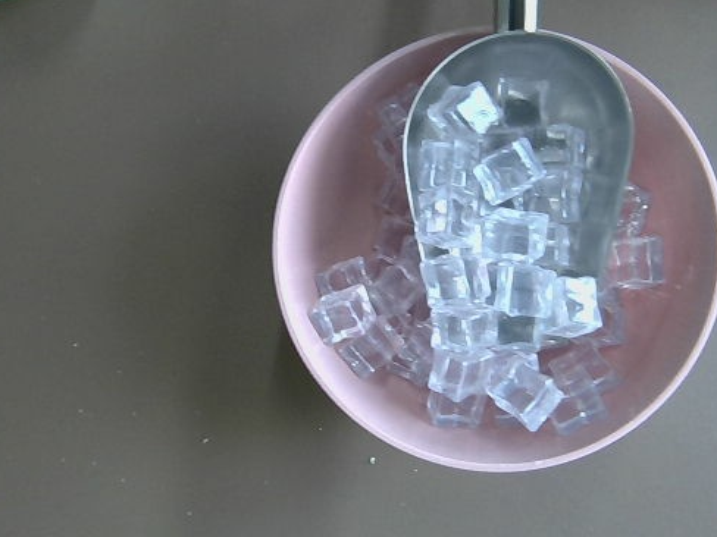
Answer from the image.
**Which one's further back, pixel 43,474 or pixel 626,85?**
pixel 43,474

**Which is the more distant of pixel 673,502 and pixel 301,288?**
pixel 673,502

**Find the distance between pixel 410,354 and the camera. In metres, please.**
0.347 meters

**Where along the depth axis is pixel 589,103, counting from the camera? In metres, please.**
0.303 meters

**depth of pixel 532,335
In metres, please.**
0.313 meters

